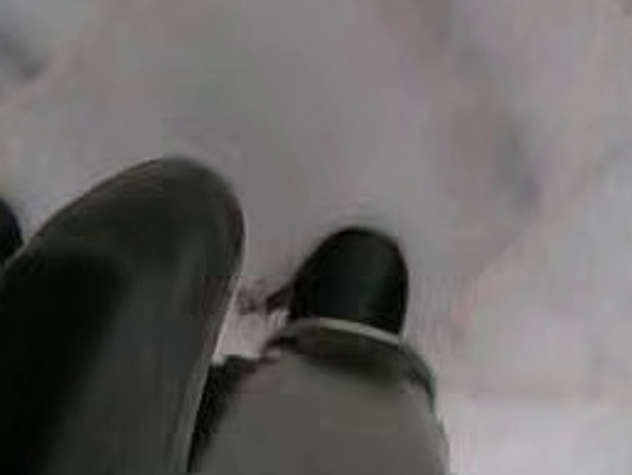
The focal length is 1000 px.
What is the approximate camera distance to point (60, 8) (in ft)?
2.130

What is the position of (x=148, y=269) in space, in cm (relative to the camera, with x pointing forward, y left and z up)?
(7.8, 1.3, -0.2)

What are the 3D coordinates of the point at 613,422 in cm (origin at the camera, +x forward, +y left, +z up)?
(62.7, -18.8, -11.6)

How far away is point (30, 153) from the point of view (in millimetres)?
660

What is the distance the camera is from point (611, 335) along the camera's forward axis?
622 millimetres

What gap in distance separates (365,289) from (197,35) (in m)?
0.194

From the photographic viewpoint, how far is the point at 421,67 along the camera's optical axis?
2.050 feet

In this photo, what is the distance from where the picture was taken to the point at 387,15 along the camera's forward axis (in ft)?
2.050

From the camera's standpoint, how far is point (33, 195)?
0.663 metres

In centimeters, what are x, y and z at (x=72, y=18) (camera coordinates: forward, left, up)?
(64.9, 15.6, 14.1)

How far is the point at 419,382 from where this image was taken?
0.443 m

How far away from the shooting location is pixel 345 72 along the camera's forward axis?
0.631 meters

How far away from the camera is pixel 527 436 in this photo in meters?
0.636

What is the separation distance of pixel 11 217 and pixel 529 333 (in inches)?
13.38

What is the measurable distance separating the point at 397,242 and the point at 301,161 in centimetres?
8.0
